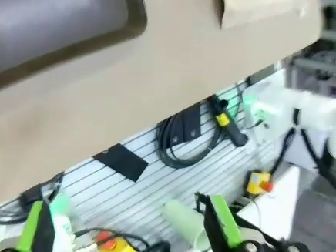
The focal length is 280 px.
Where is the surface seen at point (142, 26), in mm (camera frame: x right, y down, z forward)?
(-37, -150, 402)

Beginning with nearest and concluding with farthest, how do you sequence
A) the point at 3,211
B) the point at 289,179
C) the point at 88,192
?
the point at 3,211, the point at 88,192, the point at 289,179

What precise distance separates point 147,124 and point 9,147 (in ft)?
0.77

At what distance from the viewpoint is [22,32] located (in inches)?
12.53

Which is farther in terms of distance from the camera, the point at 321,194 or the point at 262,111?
the point at 321,194

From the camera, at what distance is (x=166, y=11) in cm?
44.6

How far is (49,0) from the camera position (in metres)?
0.33

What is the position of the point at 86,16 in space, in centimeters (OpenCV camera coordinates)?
(-11.5, -15.6, 36.5)

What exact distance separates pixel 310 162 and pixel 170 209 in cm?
185.7

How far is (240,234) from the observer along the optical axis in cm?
10.9

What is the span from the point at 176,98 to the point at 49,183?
1.005 feet

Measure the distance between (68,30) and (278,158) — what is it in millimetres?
938

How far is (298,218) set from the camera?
307.3 centimetres

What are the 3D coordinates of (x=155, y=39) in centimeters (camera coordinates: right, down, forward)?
(-1.9, -14.4, 45.1)

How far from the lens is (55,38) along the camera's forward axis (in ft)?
1.14

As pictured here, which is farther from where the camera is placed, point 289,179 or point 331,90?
point 331,90

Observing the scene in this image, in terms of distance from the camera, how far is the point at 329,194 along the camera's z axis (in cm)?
321.5

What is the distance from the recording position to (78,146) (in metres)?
0.42

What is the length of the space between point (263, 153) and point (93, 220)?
678 mm

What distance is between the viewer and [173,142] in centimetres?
71.2

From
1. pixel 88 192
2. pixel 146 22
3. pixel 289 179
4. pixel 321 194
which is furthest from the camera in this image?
pixel 321 194

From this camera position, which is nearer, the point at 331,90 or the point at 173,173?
the point at 173,173

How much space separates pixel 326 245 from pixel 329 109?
8.991 feet
